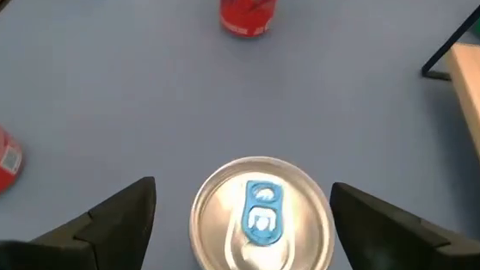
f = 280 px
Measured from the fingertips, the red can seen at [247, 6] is 26cm away.
